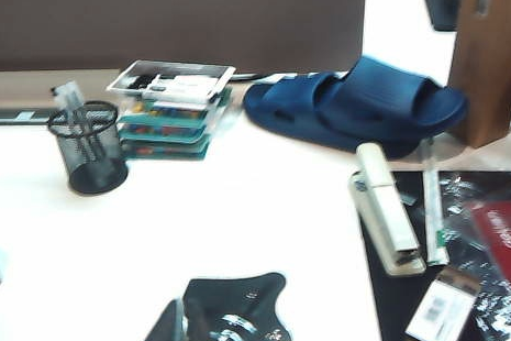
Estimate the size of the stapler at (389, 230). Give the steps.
Real size ≈ 15.2 cm
Endpoints: (357, 148), (407, 275)
Size in pixels = √((407 - 357)² + (275 - 148)²) = 136 px
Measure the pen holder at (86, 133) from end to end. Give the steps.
Real size ≈ 11.5 cm
Endpoints: (79, 110), (107, 191)
Size in pixels = √((107 - 79)² + (191 - 110)²) = 86 px
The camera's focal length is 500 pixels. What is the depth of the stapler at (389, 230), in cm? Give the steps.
Distance from the camera = focal length × real size / size in pixels = 500 × 15.2 / 136 = 55.9 cm
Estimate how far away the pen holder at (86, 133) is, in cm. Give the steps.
Distance from the camera = focal length × real size / size in pixels = 500 × 11.5 / 86 = 66.9 cm
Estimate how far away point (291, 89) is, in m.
0.749
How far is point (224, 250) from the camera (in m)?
0.563
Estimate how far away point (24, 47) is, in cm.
90.9
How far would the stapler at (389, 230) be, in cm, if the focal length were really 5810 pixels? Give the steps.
Distance from the camera = focal length × real size / size in pixels = 5810 × 15.2 / 136 = 649.4 cm
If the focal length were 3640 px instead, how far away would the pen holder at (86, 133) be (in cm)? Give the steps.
Distance from the camera = focal length × real size / size in pixels = 3640 × 11.5 / 86 = 486.7 cm
